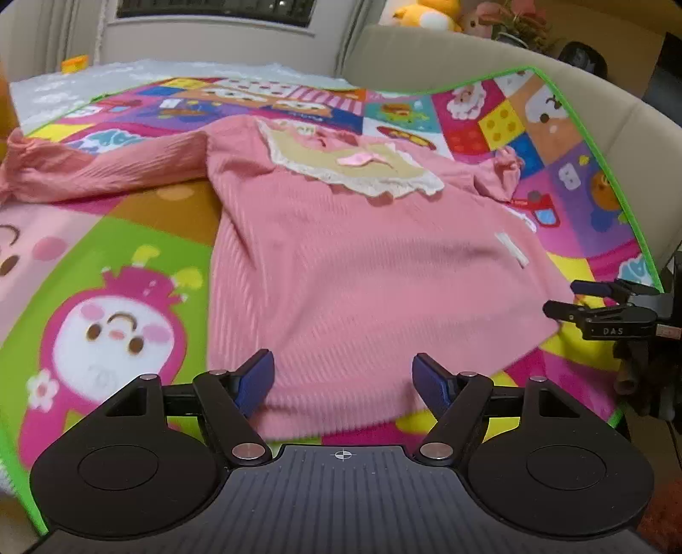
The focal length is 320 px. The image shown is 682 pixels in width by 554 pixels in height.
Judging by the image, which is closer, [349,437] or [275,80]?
[349,437]

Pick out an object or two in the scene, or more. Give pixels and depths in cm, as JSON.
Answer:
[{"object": "beige sofa", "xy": [426, 56], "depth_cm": 79.1}, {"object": "brightly printed cartoon play mat", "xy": [106, 264], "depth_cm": 16.3}, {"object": "small pink bow", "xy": [362, 158], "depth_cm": 35.0}]

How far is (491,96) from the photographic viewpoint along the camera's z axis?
0.586m

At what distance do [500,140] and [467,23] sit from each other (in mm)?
1072

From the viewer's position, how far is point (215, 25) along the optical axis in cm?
146.3

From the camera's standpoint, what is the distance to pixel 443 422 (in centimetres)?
7.2

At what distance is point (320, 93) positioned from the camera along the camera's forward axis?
75.9 cm

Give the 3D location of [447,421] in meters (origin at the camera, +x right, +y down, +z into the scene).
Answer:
(0.026, 0.035, 0.073)

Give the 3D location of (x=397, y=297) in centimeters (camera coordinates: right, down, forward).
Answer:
(3.6, 1.0, 21.3)

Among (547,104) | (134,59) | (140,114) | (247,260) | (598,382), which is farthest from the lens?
(134,59)

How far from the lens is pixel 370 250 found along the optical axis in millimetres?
229

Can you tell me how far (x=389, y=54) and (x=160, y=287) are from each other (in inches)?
47.55

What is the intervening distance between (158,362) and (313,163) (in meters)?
0.251

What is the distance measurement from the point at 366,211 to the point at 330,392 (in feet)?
0.569

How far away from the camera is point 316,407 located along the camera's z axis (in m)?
0.142

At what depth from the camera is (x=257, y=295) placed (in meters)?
0.179

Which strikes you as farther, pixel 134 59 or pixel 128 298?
pixel 134 59

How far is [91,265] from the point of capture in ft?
0.519
